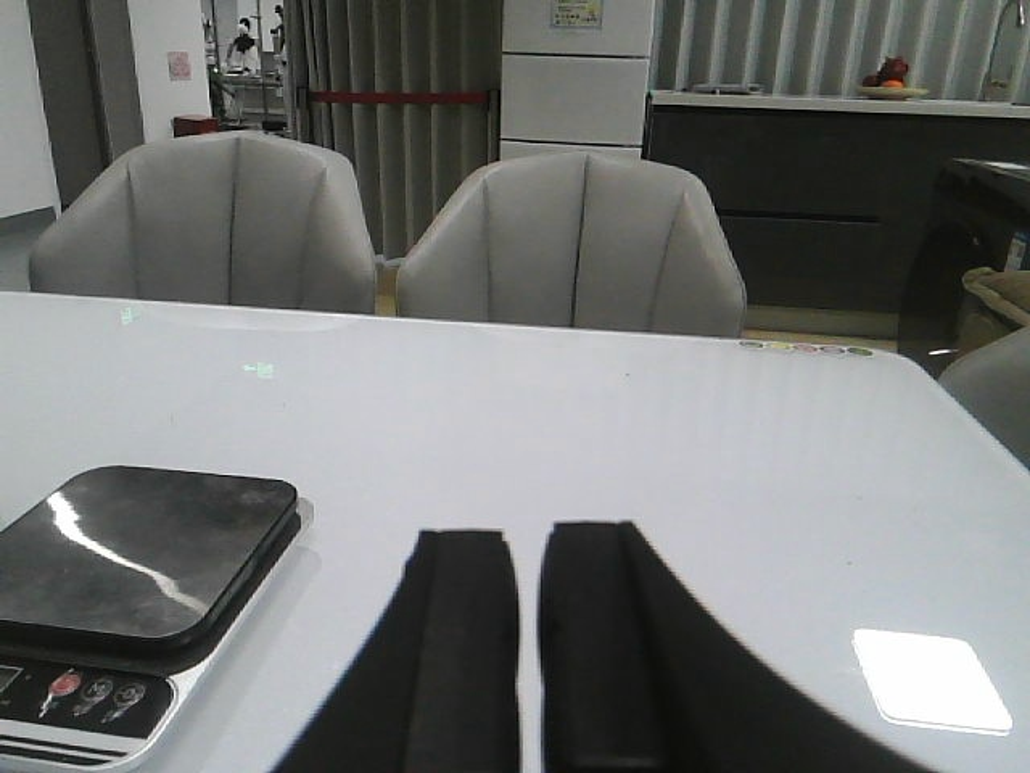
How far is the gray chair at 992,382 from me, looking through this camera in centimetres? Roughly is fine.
~73 centimetres

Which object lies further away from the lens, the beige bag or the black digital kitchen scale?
the beige bag

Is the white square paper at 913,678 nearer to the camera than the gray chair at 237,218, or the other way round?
the white square paper

